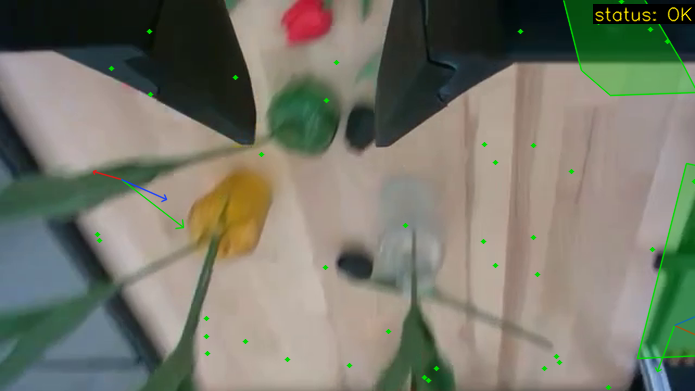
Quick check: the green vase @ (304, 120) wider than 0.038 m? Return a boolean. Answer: true
